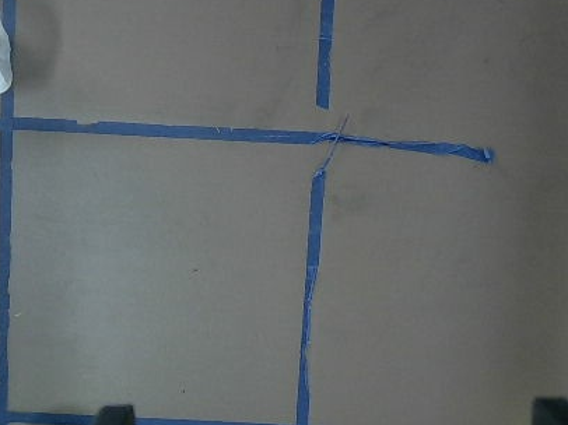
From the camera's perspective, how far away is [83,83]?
49.4 cm

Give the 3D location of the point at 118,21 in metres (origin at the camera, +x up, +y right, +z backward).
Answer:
(0.146, -0.126, -0.488)

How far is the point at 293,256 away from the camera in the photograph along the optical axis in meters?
0.514

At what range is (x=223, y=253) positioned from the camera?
20.19 inches

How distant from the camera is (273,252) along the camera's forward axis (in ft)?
1.683

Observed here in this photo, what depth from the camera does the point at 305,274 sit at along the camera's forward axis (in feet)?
1.692

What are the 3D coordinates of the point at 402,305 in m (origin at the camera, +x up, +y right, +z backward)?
(-0.074, 0.094, -0.520)

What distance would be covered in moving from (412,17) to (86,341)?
0.360m

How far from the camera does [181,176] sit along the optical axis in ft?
1.655

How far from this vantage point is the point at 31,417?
1.733 ft

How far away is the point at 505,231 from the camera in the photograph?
0.513 m

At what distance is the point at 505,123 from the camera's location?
0.501 m

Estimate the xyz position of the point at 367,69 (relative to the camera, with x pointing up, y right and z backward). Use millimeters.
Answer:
(110, 64, -495)

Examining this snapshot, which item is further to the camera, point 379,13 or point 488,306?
point 488,306

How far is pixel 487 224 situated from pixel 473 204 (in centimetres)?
1.9

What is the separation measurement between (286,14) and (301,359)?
10.68 inches

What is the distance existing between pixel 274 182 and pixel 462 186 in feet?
0.480

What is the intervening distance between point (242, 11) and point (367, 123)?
12.8 centimetres

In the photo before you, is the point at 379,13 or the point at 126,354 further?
the point at 126,354

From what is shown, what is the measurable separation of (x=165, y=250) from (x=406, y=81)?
22.9cm
